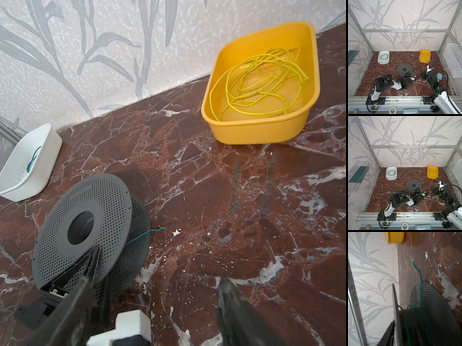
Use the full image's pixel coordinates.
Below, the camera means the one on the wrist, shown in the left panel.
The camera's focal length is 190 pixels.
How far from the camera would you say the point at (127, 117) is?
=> It's about 0.565 m away.
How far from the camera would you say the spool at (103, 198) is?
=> It's about 0.326 m away.
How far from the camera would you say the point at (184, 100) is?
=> It's about 0.506 m away.
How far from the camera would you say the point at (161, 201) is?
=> It's about 0.362 m away.
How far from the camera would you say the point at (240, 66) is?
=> It's about 0.473 m away.
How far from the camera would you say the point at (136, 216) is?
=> It's about 0.362 m away.
